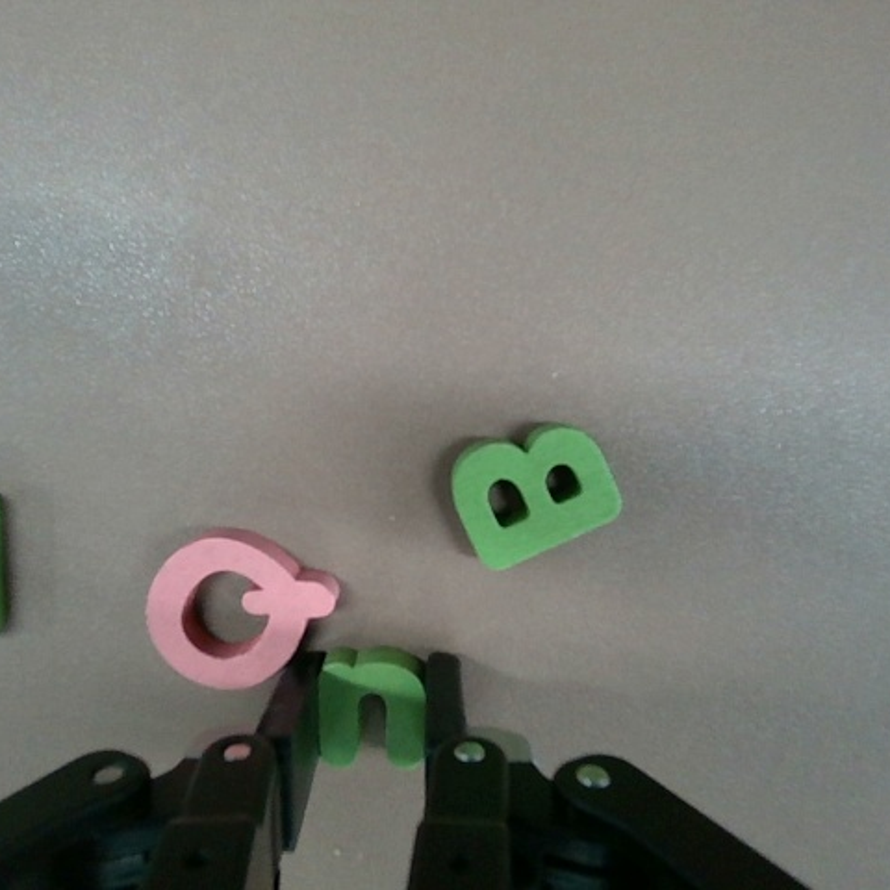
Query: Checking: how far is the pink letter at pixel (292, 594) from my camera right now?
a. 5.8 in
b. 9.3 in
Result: a
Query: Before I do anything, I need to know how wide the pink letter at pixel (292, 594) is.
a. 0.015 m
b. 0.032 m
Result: b
